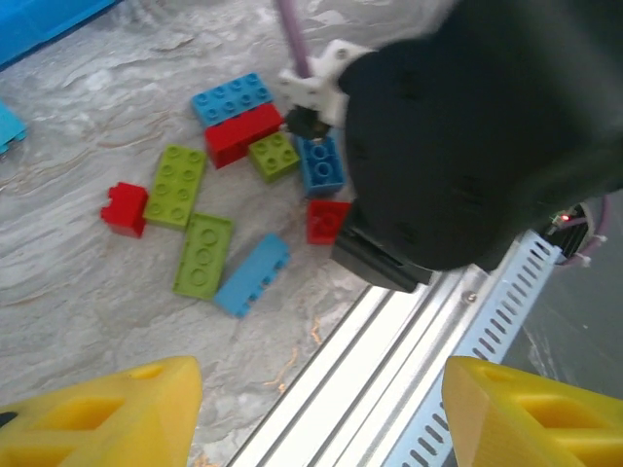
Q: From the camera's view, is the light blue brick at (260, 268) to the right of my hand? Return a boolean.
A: false
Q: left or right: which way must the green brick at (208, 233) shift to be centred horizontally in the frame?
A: right
